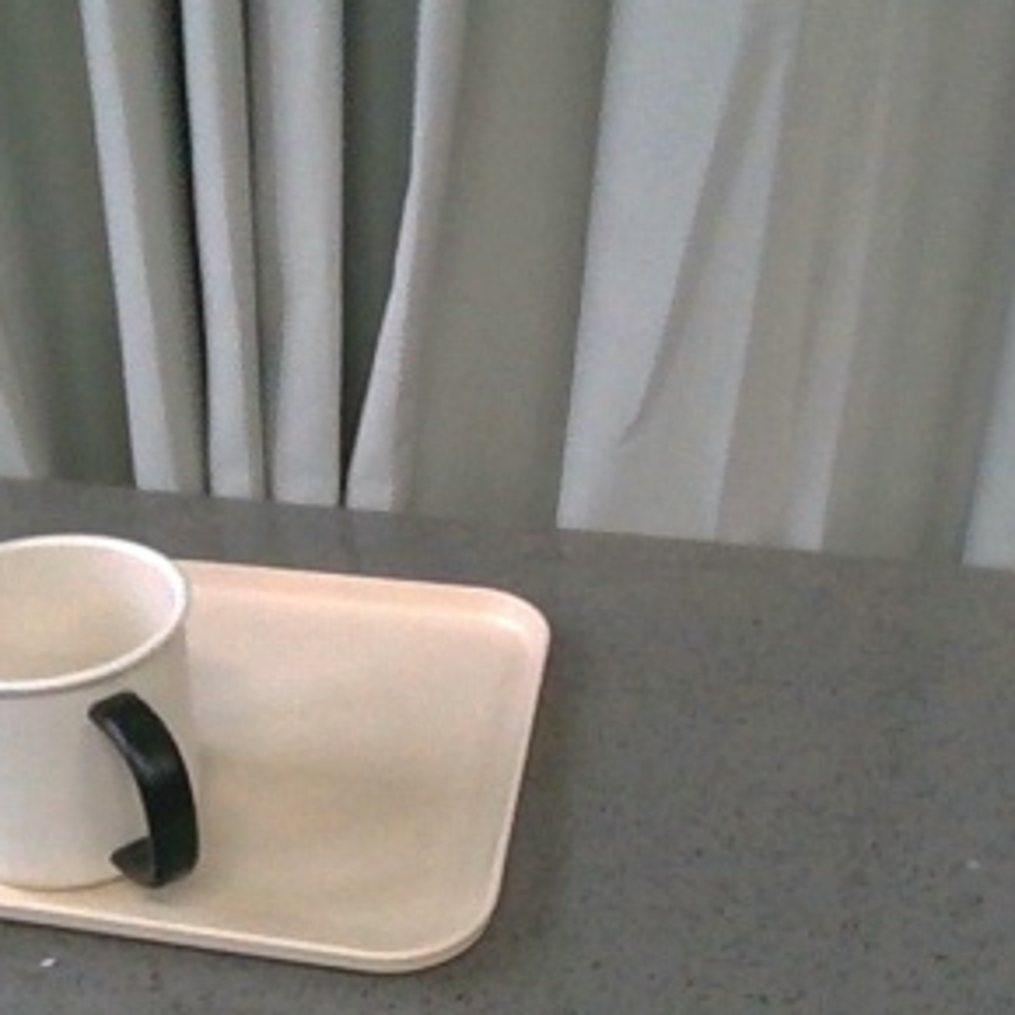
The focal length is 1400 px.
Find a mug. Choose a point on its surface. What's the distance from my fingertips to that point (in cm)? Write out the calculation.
Where the fingertips would meet: at (527, 974), depth ~ 10.0 cm
Mug: at (40, 645), depth ~ 47.4 cm
Ahead = object depth - fingertip depth = 47.4 - 10.0 = 37.4 cm
Right of the fingertips ~ -13.6 cm
Down from the fingertips ~ -2.8 cm
Distance = sqrt(ahead**2 + right**2 + down**2) = sqrt(37.4**2 + (-13.6)**2 + (-2.8)**2) = 39.9 cm
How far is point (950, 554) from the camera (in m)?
0.665
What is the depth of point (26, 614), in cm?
47.1
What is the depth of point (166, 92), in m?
0.598
